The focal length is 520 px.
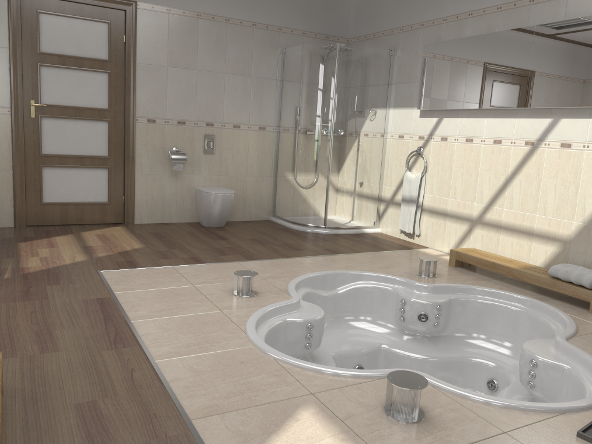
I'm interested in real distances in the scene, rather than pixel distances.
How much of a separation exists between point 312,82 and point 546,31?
2208mm

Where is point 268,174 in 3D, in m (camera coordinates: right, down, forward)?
(-0.31, -0.53, 5.87)

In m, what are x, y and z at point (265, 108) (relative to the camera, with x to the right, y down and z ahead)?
(-0.33, -1.25, 5.71)

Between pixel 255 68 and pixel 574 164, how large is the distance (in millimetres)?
3309

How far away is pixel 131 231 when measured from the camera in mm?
4886

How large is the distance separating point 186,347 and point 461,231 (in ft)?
9.95

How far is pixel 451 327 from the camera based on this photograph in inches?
143

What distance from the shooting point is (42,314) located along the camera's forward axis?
2666 mm

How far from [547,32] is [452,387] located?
9.44 feet

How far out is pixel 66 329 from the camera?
2493 mm

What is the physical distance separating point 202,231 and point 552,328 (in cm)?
321

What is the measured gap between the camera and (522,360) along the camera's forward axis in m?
2.77

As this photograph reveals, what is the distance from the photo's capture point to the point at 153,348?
2.34 metres

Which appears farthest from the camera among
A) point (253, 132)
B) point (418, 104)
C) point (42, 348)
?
point (253, 132)

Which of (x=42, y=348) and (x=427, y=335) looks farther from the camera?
(x=427, y=335)

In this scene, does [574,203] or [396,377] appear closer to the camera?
[396,377]

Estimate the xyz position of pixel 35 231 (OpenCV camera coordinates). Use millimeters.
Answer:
(-2325, 81, 4628)

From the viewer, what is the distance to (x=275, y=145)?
5.85 m

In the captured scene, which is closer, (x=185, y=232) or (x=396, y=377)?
(x=396, y=377)

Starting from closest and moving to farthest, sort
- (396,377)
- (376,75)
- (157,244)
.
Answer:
(396,377) → (157,244) → (376,75)

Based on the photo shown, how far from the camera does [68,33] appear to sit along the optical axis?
185 inches

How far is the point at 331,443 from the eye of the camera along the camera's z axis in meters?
1.70

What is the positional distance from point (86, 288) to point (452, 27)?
3.76 m
